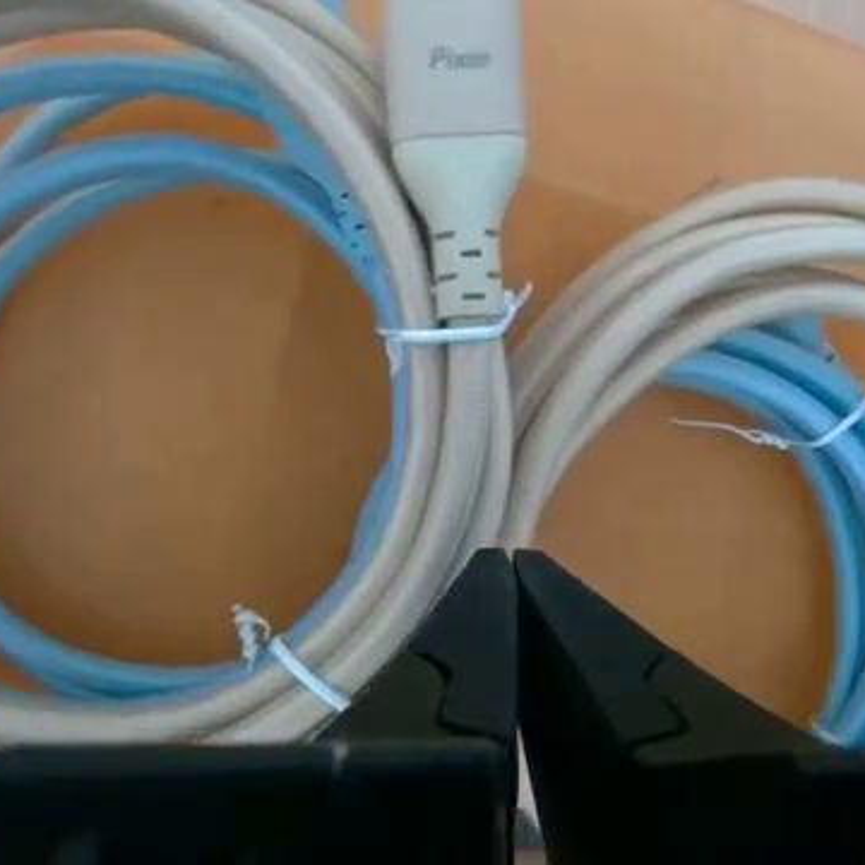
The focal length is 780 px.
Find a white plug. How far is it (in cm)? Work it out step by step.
Location: (452, 37)
Opposite edges: (395, 161), (523, 154)
Apparent size = √((523 - 395)² + (161 - 154)²) = 128 px
Physical size ≈ 1.7 cm
Depth = focal length · physical size / apparent size = 780 · 1.7 / 128 = 10.4 cm
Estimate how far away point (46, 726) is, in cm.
11.5
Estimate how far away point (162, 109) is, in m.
0.16
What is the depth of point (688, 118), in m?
0.19
